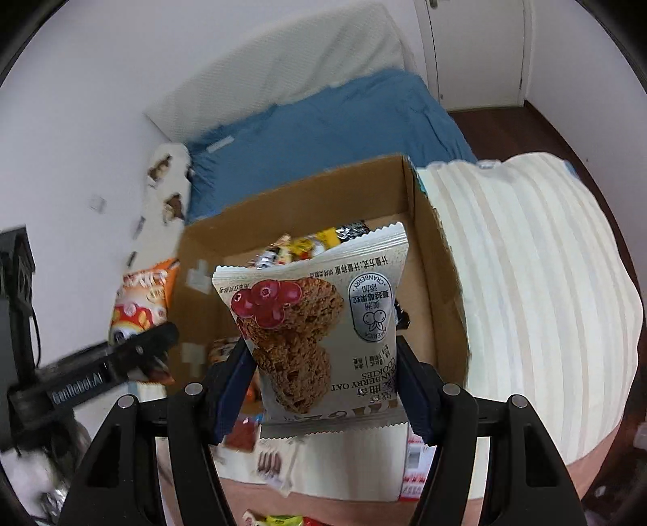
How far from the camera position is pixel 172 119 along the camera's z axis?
96.6cm

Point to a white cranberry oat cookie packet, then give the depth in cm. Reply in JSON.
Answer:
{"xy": [319, 323], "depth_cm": 9.4}

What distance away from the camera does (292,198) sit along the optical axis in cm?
27.1

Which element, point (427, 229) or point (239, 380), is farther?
point (427, 229)

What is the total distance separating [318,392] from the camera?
0.323 ft

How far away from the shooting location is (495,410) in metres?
0.06

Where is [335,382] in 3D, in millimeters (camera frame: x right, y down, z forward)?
(5, 45, 98)

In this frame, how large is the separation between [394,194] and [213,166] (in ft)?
3.31

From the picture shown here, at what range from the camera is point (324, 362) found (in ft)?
0.32

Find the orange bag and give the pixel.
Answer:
[139, 299]

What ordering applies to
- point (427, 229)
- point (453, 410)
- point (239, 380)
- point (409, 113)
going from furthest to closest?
1. point (409, 113)
2. point (427, 229)
3. point (239, 380)
4. point (453, 410)

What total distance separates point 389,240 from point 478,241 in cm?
22.2

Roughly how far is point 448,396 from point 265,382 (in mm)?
76

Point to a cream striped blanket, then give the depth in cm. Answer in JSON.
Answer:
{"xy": [525, 283], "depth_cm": 22.4}

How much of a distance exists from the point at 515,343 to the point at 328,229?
280 mm

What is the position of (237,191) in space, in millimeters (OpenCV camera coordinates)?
(-318, -305, 819)

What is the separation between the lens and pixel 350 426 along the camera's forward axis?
0.10 metres

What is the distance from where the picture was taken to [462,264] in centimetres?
24.8

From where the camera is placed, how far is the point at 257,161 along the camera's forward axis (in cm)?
82.1

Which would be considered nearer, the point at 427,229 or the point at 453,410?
the point at 453,410
